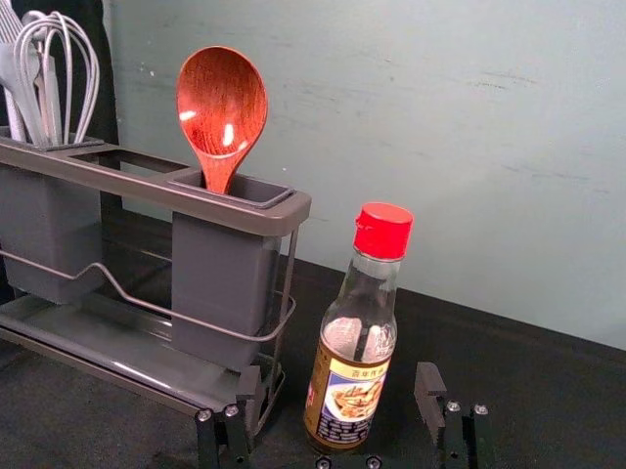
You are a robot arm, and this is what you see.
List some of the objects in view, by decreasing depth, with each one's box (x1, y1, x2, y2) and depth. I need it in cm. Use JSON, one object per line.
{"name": "gray utensil holder rack", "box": [0, 128, 311, 438], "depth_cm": 24.9}
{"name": "red wooden spoon", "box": [177, 47, 268, 193], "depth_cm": 24.7}
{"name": "white whisk", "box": [14, 11, 100, 145], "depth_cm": 23.4}
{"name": "glass bottle with red cap", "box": [304, 202, 413, 453], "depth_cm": 21.9}

